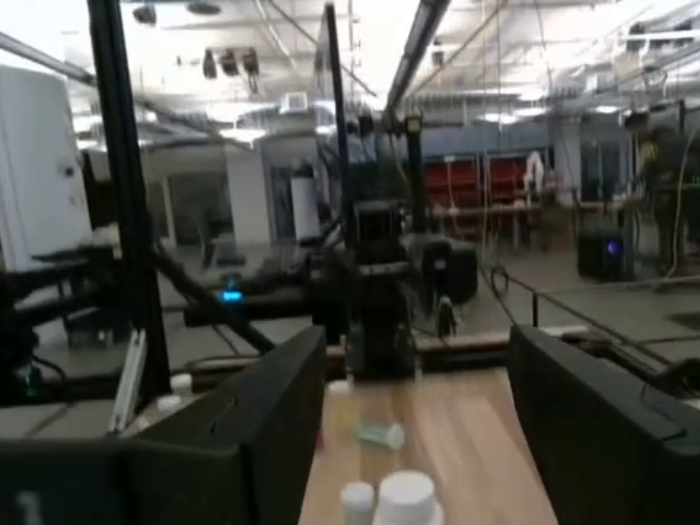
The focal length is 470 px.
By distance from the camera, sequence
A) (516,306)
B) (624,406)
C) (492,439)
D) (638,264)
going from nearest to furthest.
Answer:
(624,406) → (492,439) → (516,306) → (638,264)

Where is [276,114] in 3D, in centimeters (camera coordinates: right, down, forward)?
(-58.2, -118.3, 382.6)

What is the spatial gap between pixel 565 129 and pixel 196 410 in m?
4.182

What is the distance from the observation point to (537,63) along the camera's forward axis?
365.8 cm

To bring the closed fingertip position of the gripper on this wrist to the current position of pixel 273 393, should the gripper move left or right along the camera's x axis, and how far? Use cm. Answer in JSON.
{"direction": "left", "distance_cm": 2.9}

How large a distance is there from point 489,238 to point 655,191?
1.258 meters

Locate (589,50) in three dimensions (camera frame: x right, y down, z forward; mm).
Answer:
(1890, -1671, 3608)

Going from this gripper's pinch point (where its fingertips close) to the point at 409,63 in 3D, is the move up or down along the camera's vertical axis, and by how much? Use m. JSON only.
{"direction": "up", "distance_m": 1.360}

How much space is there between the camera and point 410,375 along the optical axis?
2.340ft

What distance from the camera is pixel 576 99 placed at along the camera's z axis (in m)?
3.680

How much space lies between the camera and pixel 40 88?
250.2 centimetres

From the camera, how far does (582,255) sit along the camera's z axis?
357.1 centimetres

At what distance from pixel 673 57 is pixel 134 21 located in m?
4.010

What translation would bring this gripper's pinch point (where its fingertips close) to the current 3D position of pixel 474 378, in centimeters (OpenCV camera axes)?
(17.2, 15.6, 59.6)

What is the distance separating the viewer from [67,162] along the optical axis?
262.8cm

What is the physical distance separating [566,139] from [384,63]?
1.573m

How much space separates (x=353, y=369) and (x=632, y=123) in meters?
3.820

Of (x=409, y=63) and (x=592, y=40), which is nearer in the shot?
(x=409, y=63)

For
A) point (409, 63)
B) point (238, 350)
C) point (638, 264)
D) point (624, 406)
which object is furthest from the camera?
point (638, 264)

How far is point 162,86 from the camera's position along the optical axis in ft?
11.994

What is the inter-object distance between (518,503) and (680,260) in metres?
3.746

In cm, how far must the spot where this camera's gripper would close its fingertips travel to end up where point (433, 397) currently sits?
57.5

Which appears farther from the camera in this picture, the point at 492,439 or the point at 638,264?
the point at 638,264

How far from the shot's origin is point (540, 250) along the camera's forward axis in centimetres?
376.3

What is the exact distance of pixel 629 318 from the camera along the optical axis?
2693mm

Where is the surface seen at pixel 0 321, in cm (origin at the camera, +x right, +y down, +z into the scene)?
(-47.6, 8.1, 66.8)

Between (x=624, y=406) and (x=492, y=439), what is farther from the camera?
(x=492, y=439)
